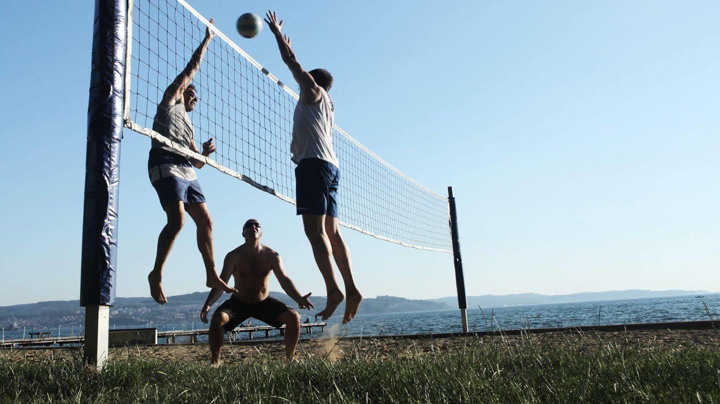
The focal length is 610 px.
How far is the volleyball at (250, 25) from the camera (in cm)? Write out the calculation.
Endpoints: (235, 25), (262, 25)
Actual size ≈ 28.3 cm
Size in pixels = 262 − 235 = 27 px
Depth = focal length × actual size / size in pixels = 610 × 28.3 / 27 = 639.4 cm
